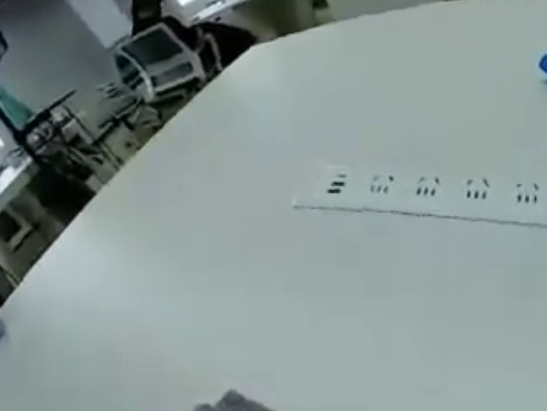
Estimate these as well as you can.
sensor-to-white power strip at (461, 195) distance: 26 centimetres
foreground pick, the spot at (25, 50) vs the spot at (328, 48): the spot at (328, 48)
range the white power strip at (461, 195) to the spot at (328, 48): 49 centimetres
